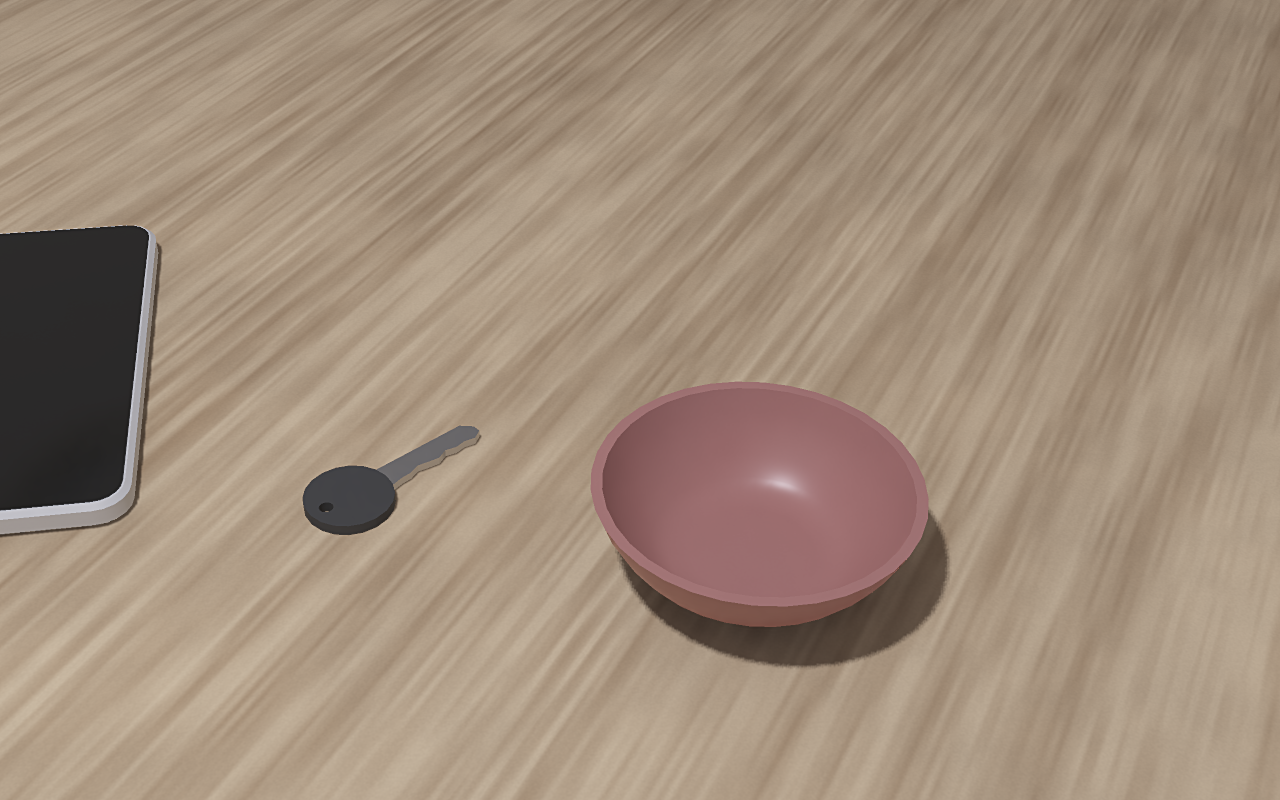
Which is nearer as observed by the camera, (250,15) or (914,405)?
(914,405)

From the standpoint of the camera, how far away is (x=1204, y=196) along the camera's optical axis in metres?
0.584

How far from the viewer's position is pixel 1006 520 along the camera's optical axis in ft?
1.436

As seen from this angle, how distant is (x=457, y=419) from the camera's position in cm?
46.5

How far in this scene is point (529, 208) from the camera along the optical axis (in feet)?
1.838

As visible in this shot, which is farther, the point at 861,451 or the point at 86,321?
the point at 86,321

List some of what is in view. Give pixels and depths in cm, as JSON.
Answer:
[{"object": "key", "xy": [372, 488], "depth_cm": 43.4}]

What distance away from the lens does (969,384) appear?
0.487 meters

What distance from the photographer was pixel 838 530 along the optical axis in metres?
0.424

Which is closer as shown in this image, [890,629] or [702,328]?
[890,629]

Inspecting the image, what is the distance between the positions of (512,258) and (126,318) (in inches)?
5.05

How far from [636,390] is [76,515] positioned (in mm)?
165

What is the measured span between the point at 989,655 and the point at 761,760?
7.0 cm

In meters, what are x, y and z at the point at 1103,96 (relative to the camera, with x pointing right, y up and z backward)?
(0.192, 0.126, -0.646)

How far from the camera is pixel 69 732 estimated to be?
14.48 inches

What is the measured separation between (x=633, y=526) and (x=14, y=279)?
22.9 centimetres

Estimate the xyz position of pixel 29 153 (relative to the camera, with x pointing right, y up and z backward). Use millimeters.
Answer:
(-227, 92, -579)

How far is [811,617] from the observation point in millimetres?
380
